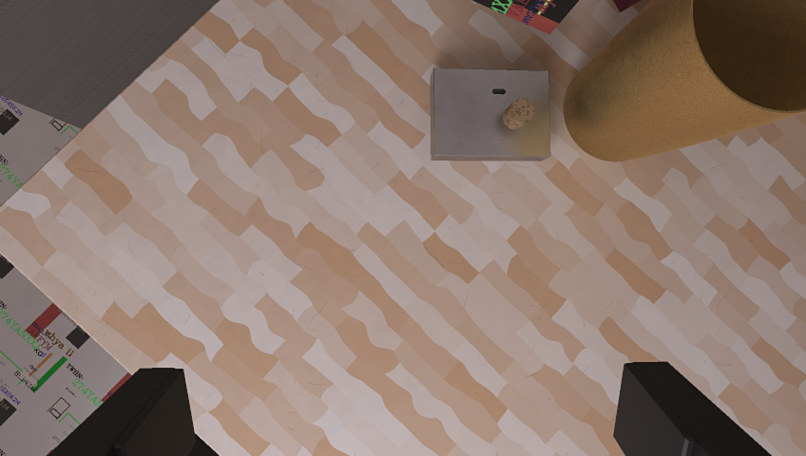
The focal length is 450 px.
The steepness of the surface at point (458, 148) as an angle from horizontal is 0°.
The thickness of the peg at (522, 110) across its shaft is 18 millimetres.
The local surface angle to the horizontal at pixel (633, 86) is 89°.
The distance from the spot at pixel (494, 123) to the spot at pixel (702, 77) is 144 millimetres.
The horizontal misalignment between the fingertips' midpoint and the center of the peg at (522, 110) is 166 millimetres.
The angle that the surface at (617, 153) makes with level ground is 86°.
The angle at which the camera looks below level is 85°.
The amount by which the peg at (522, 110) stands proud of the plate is 18 millimetres.
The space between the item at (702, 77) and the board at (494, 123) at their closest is 18 millimetres.
